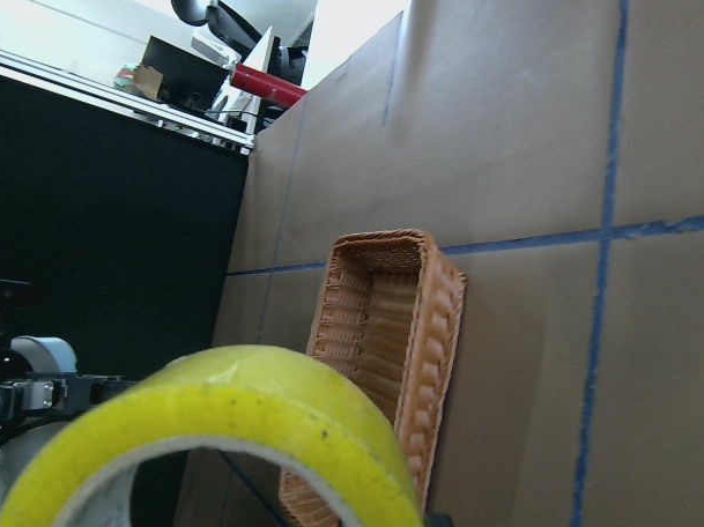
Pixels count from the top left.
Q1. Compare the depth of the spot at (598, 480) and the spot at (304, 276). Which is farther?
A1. My answer is the spot at (304, 276).

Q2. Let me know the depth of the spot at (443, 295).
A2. Somewhere near 51.1 cm.

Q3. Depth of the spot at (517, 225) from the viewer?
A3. Roughly 49.7 cm.

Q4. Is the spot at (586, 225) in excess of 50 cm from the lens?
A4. No.

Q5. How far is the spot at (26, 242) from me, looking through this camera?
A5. Looks like 128.1 cm.

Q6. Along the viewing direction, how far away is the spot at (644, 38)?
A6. The depth is 41.6 cm.

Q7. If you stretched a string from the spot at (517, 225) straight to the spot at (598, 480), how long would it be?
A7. Around 22.4 cm.

